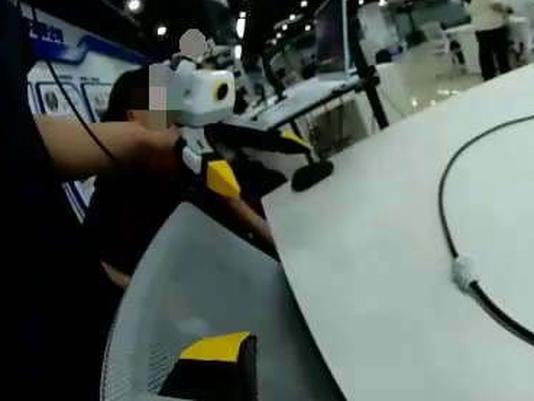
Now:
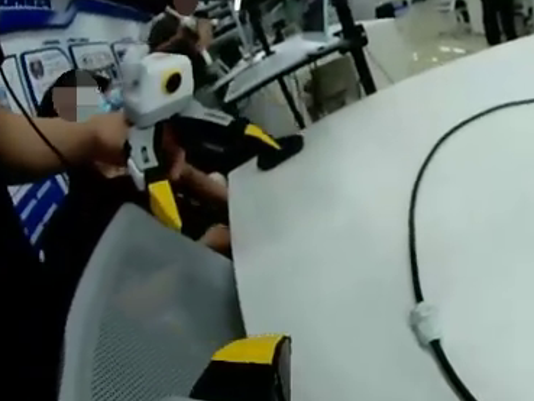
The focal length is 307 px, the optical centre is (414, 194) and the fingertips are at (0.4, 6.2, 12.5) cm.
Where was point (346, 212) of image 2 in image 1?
[379, 214]
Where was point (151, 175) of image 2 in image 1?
[209, 158]
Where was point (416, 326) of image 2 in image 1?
[457, 276]
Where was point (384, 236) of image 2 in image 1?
[418, 225]
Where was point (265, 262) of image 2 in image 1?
[310, 259]
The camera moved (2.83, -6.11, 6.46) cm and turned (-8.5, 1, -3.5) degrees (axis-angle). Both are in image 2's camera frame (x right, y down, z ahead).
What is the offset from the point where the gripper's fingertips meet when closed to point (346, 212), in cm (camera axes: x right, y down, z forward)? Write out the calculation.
In image 1: (379, 214)
Lens distortion: small
With the camera's turn undone = (379, 214) rotated by (8.5, -1, 3.5) degrees = (374, 166)
Disparity in y = 166 - 212 = -46 px
Pixels from centre = 166 - 194 = -28 px
Depth = (focal length * move down - pixels from centre * move ahead) / disparity = (307 * (-6.11) - (-28) * 6.46) / (-46) = (-1875.77 - (-180.88)) / (-46) = -1694.89 / (-46) = 36.8 cm
Right of the camera ~ -8.4 cm
Down from the camera ~ 2.2 cm
From the fingertips = (right, down, depth) - fingertips = (-8.4, 2.2, 36.8) - (0.4, 6.2, 12.5) = (-8.8, -4.0, 24.3) cm
Would closing now pinch that exact spot? no
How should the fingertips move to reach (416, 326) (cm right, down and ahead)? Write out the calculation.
In image 1: (457, 276)
Lens distortion: small
With the camera's turn undone = (457, 276) rotated by (8.5, -1, 3.5) degrees = (447, 231)
Disparity in y = 231 - 326 = -95 px
Pixels from centre = 231 - 194 = 37 px
Depth = (focal length * move down - pixels from centre * move ahead) / disparity = (307 * (-6.11) - 37 * 6.46) / (-95) = (-1875.77 - 239.02) / (-95) = -2114.79 / (-95) = 22.3 cm
Right of the camera ~ 0.1 cm
Down from the camera ~ 10.3 cm
From the fingertips = (right, down, depth) - fingertips = (0.1, 10.3, 22.3) - (0.4, 6.2, 12.5) = (-0.3, 4.1, 9.8) cm
Would closing now pinch that exact spot? no
